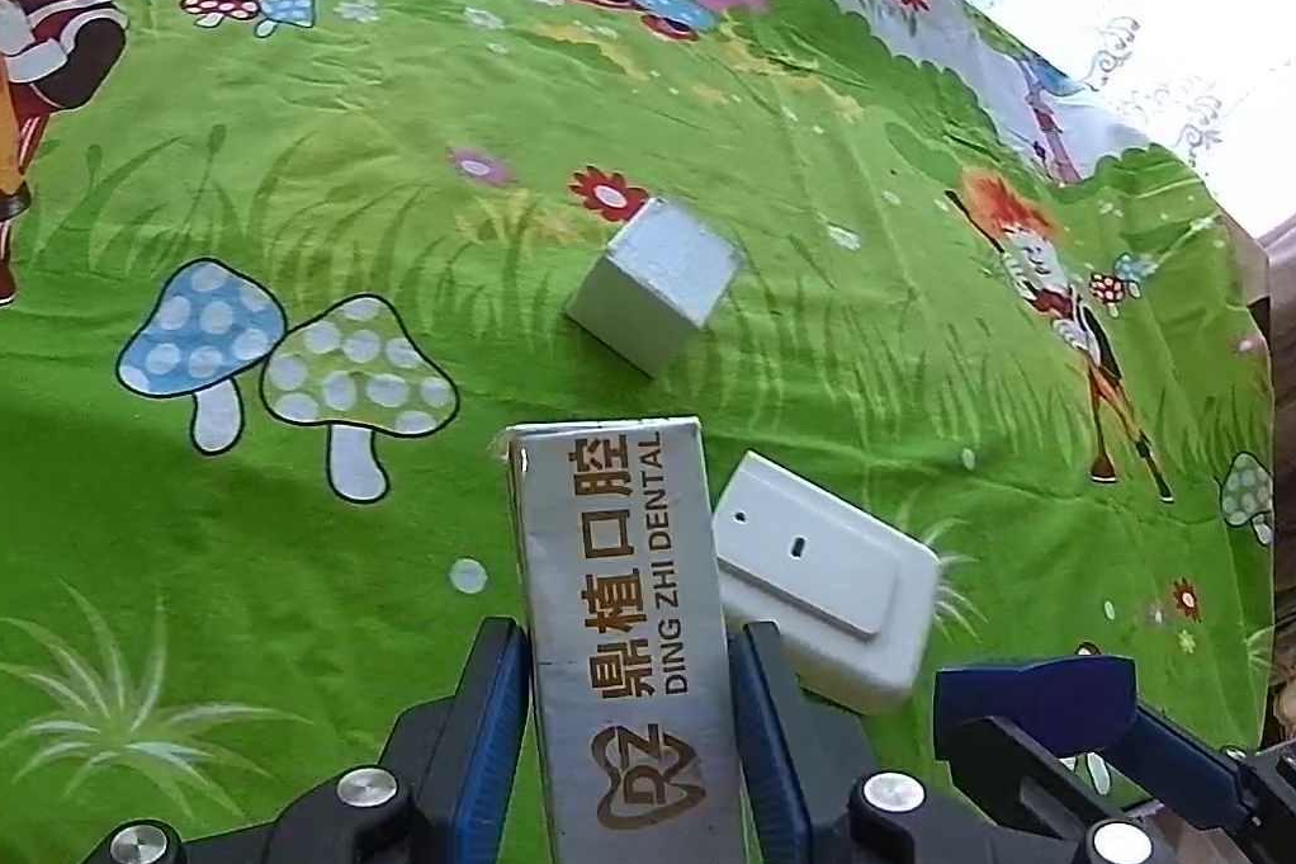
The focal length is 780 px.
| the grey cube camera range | 24 cm |
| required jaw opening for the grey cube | 4 cm |
